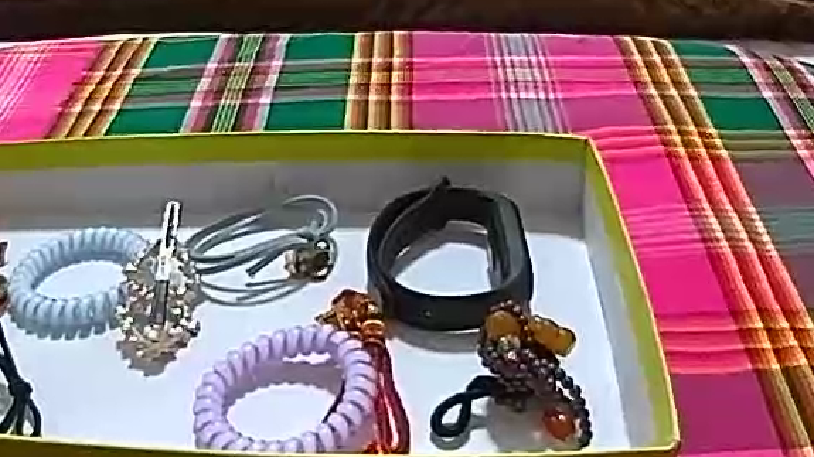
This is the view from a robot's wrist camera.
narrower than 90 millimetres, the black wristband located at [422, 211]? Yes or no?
Yes.

